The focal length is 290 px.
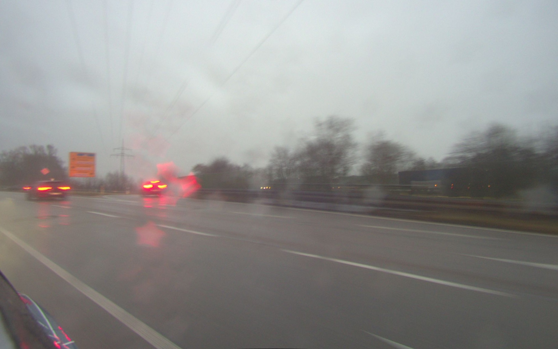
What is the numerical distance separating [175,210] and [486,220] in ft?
39.2

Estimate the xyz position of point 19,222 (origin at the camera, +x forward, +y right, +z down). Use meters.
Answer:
(10.48, -9.22, 1.70)

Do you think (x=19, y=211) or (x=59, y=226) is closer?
(x=59, y=226)

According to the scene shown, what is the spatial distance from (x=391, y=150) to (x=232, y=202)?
73.1ft

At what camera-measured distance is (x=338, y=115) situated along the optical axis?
34341 millimetres

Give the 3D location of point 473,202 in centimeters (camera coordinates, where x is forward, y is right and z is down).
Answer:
(913, 626, 90)

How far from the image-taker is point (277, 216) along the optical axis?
11005mm

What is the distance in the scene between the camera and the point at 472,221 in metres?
8.72

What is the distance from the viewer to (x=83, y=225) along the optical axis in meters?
9.46

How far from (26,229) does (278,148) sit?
6897 cm

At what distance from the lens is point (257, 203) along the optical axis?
54.2 feet

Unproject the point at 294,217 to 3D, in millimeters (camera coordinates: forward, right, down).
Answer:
(10819, 756, 1579)

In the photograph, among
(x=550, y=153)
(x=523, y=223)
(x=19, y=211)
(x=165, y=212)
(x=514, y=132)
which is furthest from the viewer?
(x=514, y=132)

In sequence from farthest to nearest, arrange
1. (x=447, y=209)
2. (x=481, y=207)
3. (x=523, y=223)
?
(x=447, y=209), (x=481, y=207), (x=523, y=223)

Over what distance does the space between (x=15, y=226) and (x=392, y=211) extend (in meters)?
12.8

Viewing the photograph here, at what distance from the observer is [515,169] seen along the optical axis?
23.1 m

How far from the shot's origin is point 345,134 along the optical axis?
33.4 metres

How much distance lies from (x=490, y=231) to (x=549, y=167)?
21480mm

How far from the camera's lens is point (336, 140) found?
31900 mm

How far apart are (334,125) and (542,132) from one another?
23768mm

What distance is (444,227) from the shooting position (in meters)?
8.97

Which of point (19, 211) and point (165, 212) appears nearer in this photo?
point (165, 212)

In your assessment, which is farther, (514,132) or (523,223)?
(514,132)
